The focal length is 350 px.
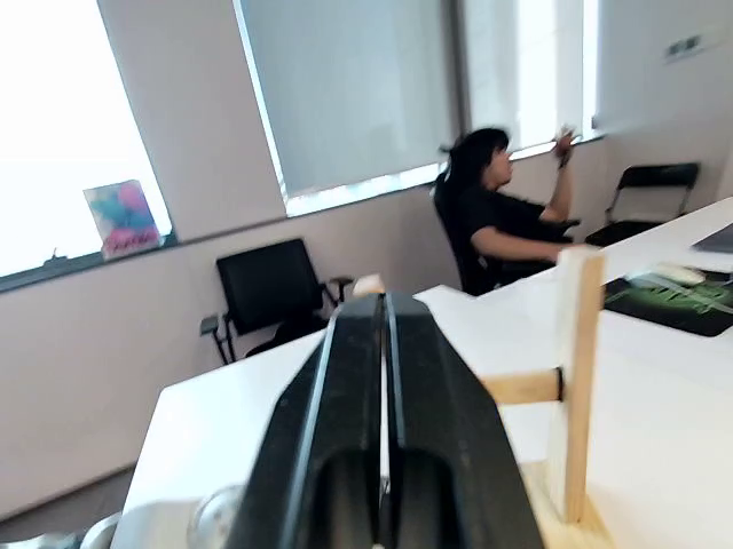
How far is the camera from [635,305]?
0.572 m

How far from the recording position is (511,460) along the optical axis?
56 mm

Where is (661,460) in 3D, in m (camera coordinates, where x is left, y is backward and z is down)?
(-0.269, -0.320, 0.157)

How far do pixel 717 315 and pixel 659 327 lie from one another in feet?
0.283

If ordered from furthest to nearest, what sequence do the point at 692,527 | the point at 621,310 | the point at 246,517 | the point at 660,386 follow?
1. the point at 621,310
2. the point at 660,386
3. the point at 692,527
4. the point at 246,517

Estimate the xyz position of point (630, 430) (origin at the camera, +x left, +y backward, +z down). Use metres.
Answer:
(-0.267, -0.359, 0.144)

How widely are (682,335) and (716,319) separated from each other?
0.067m

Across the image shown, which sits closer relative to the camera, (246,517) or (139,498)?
(246,517)

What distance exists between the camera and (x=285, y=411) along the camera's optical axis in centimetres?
6.2

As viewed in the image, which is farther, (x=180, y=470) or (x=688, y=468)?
(x=180, y=470)

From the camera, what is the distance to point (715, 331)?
0.467 meters

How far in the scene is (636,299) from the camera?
0.590m

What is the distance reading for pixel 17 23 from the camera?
1.197 metres

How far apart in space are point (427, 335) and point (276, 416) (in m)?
0.033

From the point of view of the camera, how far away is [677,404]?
372 mm

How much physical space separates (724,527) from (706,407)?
0.146m

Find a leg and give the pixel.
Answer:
(575, 378)

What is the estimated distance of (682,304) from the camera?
54.3cm
